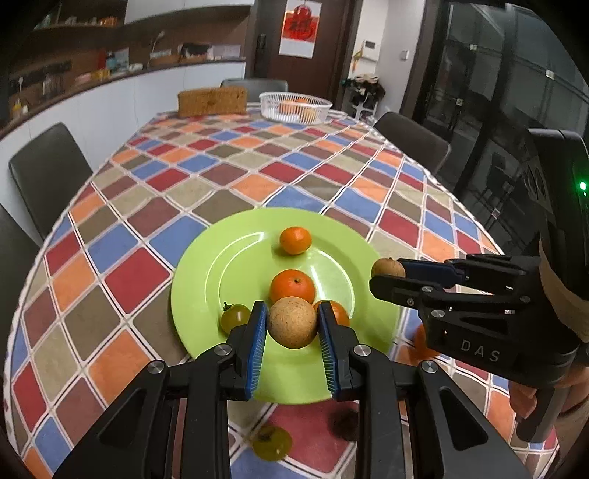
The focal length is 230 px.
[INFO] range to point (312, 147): 51.2 cm.
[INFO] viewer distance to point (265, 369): 15.7 cm.
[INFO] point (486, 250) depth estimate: 33.8 cm.
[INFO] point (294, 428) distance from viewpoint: 13.6 cm.
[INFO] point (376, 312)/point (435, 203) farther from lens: Point (435, 203).
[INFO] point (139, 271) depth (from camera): 21.3 cm.
